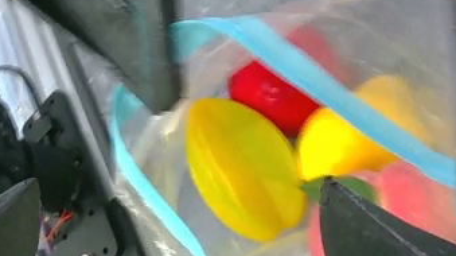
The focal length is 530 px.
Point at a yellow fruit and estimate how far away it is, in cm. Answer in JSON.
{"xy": [241, 163], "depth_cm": 31.9}
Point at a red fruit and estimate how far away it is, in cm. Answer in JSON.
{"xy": [257, 86], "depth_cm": 33.0}
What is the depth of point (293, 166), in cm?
31.6
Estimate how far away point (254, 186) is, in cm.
32.1
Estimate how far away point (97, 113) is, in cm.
52.2
